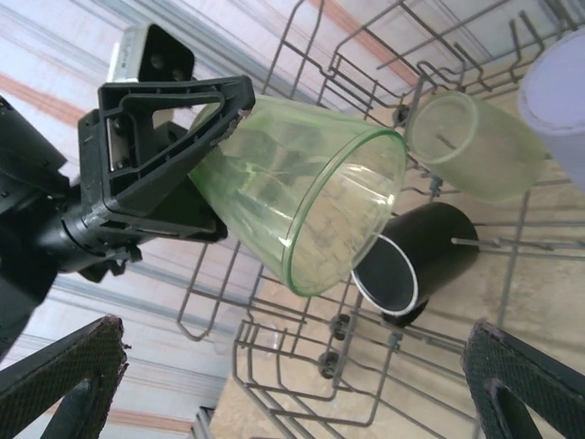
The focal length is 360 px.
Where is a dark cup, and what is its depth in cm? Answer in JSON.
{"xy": [413, 260], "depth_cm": 29.8}
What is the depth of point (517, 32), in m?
0.449
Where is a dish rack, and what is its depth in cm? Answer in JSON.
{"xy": [342, 324], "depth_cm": 48.9}
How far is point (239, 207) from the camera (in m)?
0.168
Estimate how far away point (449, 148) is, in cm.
27.4
